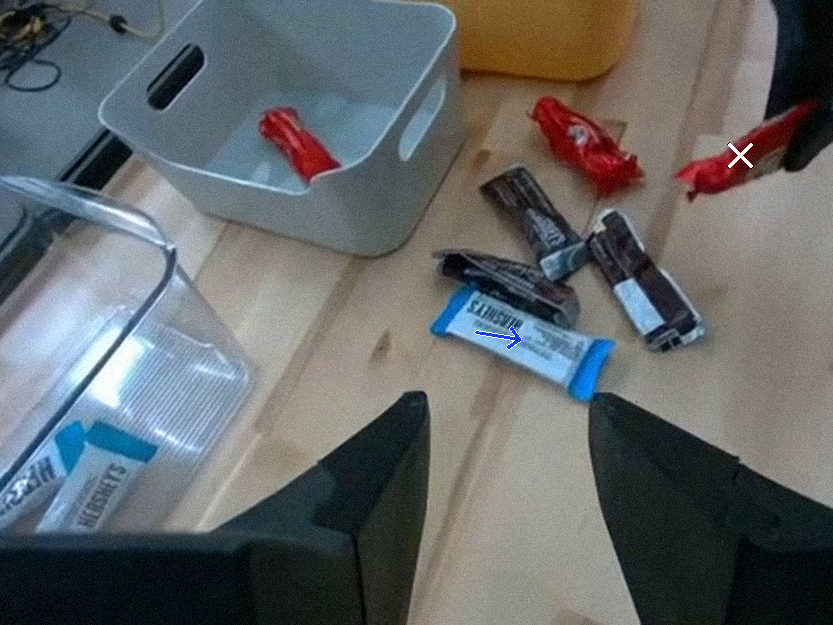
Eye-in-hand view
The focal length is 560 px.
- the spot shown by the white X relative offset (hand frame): 0.11 m to the right / 0.04 m up / 0.16 m forward
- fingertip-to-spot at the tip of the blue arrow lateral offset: 0.02 m to the right
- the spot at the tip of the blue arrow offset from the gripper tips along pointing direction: 0.17 m
